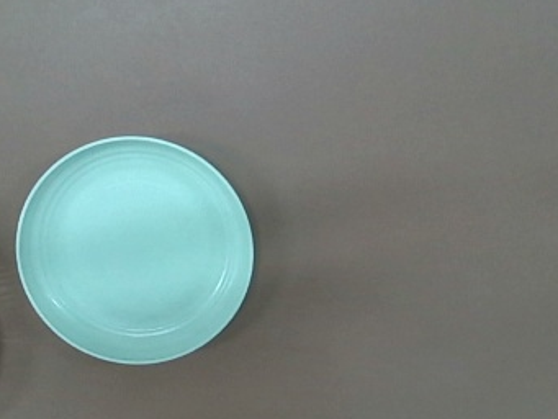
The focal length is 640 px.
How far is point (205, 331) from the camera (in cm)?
55.0
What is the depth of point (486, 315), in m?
0.572
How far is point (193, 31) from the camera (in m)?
0.513
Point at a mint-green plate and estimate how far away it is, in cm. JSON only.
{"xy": [133, 241], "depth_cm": 54.8}
